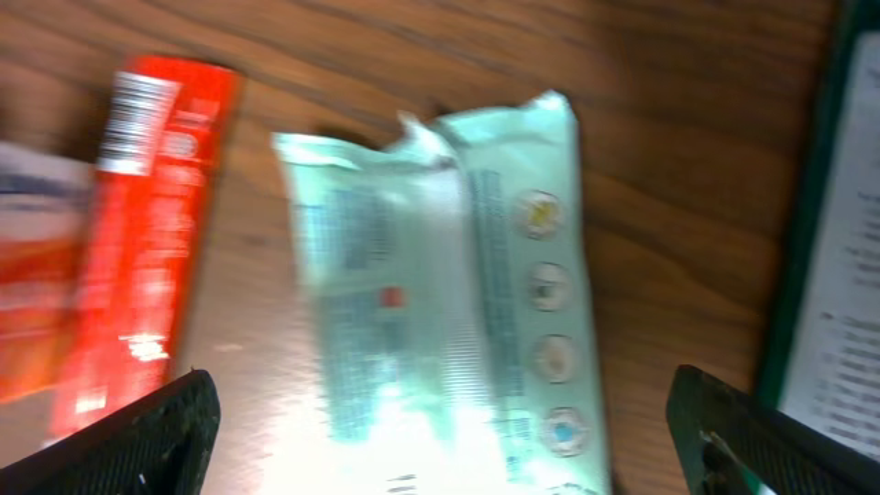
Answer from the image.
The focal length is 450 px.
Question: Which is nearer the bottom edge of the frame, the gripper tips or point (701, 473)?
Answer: Point (701, 473) is closer to the bottom edge than the gripper tips.

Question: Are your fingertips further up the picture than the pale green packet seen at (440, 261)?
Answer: No.

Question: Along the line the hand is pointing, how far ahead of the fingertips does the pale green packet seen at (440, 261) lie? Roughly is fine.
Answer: 0.04 m in the pointing direction.

